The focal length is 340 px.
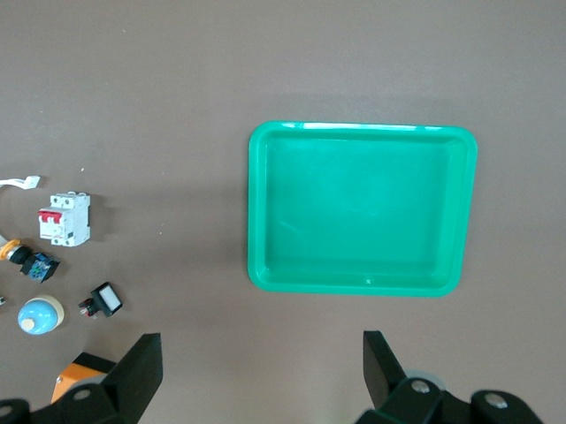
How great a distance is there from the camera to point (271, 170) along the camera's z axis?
532mm

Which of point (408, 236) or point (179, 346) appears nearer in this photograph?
point (408, 236)

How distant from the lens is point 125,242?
56.4cm

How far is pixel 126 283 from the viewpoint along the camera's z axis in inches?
22.77

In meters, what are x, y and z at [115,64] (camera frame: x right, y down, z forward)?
(-0.254, -0.224, 0.507)

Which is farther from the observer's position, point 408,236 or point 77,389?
point 408,236

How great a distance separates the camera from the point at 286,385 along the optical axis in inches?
23.83

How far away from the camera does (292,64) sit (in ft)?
1.638

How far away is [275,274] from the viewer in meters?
0.556

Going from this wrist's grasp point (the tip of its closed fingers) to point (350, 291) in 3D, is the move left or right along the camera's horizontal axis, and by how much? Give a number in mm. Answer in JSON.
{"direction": "right", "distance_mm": 114}

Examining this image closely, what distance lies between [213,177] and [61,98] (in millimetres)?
261

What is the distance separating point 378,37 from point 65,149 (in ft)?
1.663

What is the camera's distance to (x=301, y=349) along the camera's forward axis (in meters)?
0.590

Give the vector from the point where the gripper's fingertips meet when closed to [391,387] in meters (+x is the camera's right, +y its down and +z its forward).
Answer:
(0.046, -0.002, -0.052)

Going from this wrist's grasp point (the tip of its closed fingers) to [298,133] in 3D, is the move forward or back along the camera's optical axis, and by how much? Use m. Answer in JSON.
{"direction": "forward", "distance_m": 0.342}

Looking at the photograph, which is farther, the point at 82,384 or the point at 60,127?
the point at 60,127

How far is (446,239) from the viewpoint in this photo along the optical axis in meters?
0.535

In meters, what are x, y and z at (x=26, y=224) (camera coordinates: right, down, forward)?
(-0.429, 0.019, 0.564)

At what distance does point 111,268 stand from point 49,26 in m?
0.381

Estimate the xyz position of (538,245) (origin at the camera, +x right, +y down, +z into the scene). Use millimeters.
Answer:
(403, 51, 540)

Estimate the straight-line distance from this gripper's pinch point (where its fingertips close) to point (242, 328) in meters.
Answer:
0.448

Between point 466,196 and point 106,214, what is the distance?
0.565 metres

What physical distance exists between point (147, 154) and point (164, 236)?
134 mm

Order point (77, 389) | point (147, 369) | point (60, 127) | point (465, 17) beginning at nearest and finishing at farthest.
point (77, 389) → point (147, 369) → point (465, 17) → point (60, 127)

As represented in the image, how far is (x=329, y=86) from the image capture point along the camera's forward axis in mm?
504

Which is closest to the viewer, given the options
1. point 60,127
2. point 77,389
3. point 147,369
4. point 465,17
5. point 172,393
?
point 77,389

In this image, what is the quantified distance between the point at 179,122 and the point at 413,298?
0.468 metres
